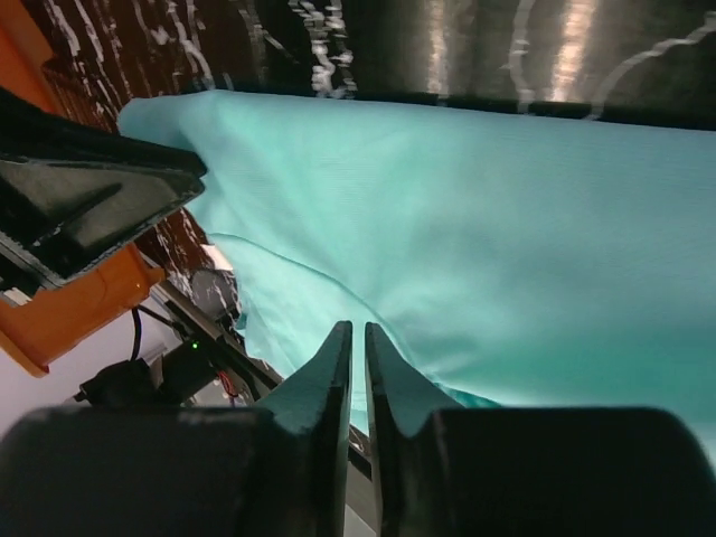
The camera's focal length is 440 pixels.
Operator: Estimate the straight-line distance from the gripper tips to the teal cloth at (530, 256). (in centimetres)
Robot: Around 6.0 cm, I'd say.
